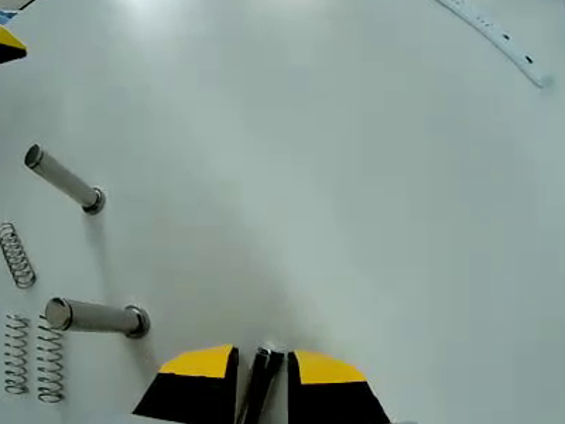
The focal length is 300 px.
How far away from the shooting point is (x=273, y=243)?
14.3cm

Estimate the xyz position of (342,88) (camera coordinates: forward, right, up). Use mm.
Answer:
(178, 40, 79)

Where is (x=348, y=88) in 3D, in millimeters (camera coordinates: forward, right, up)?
(178, 43, 79)

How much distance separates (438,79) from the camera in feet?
0.598

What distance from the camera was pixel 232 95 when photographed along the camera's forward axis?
179 millimetres

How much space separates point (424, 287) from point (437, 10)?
0.879 feet

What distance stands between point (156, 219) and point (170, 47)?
151 millimetres

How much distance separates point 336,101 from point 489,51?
18.1 cm

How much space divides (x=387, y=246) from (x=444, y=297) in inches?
1.58

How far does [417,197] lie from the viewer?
0.150 m

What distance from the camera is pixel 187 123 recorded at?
0.566ft

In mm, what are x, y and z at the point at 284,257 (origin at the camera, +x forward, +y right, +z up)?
(141, 1, -22)

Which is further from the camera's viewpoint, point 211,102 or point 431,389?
point 211,102

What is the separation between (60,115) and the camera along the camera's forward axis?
0.187 meters

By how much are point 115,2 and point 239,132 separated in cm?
29.0

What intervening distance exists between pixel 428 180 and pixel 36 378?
261 mm

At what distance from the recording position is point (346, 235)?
14.4cm

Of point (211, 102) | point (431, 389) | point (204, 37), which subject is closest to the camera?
point (431, 389)

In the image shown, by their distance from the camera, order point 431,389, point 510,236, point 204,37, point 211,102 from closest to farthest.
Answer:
point 431,389 → point 510,236 → point 211,102 → point 204,37

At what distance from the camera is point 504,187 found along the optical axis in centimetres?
15.0

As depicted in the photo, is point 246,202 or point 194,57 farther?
point 194,57

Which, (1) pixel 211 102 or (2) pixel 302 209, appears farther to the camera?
(1) pixel 211 102

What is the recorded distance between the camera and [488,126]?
0.547 feet
